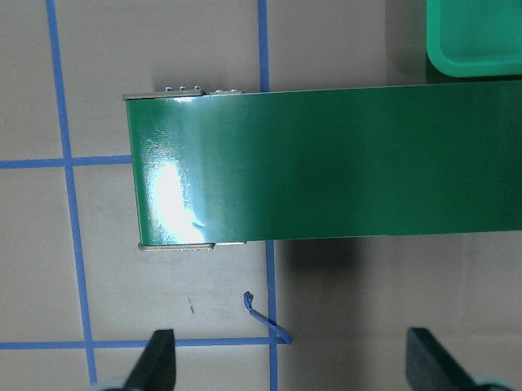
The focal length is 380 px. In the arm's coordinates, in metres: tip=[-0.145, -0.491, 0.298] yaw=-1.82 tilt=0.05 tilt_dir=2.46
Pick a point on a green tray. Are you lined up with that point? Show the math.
Green tray: pixel (474, 36)
Going straight down, the gripper lands at: (280, 218)
Offset right in the picture ≈ 0.221 m
Offset up in the picture ≈ 0.194 m
Picture right, in the arm's axes = (cos(yaw), sin(yaw)) = (cos(-1.82), sin(-1.82)) = (-0.247, -0.969)
Picture up, in the arm's axes = (-sin(yaw), cos(yaw)) = (0.969, -0.247)
Move = offset right * picture right + offset up * picture up = 0.221 * (-0.247, -0.969) + 0.194 * (0.969, -0.247) = (0.133, -0.262) m
Target = tip + move = (-0.145, -0.491) + (0.133, -0.262) = (-0.012, -0.753) m
Distance to move = sqrt(0.133^2 + (-0.262)^2) = 0.294 m
Lined up (within 0.02 m)? 0.294 >= 0.02, so no
